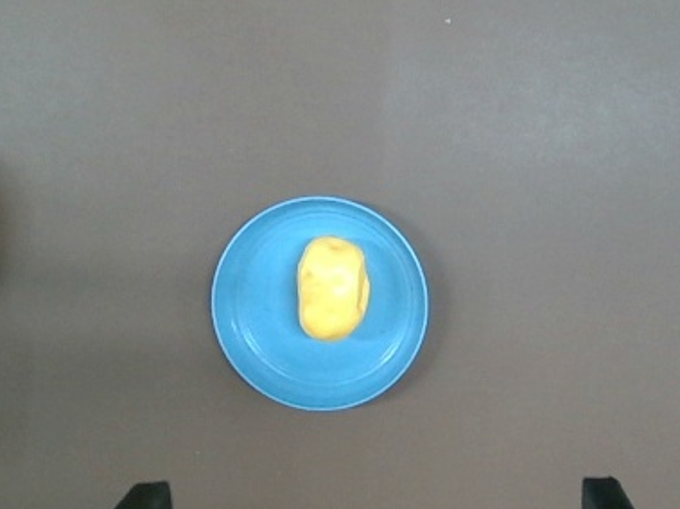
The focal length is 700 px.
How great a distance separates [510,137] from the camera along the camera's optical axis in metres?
0.618

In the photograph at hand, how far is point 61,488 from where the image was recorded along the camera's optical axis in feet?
2.362

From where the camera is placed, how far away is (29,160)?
0.686m

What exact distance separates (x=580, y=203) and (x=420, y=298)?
0.560 ft

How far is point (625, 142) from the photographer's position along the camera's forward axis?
0.604 metres

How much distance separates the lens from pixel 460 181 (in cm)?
63.0

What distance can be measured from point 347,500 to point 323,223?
0.271m

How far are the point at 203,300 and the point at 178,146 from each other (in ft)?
0.480

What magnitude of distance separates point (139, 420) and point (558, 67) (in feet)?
1.703

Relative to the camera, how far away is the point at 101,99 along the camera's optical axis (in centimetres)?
66.9

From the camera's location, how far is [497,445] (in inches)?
25.73

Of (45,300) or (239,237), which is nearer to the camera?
(239,237)

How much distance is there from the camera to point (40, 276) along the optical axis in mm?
698

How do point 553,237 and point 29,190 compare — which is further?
point 29,190

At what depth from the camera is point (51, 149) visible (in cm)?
68.2

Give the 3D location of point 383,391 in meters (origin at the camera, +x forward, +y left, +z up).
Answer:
(0.663, -0.042, -0.130)

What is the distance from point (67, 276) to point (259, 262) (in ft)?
0.616

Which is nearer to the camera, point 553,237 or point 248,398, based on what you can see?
point 553,237

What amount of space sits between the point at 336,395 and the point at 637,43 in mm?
423

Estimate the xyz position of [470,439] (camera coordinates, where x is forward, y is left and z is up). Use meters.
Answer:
(0.657, -0.126, -0.177)

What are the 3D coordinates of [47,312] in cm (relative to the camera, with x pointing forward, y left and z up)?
(70.1, 27.7, -5.5)
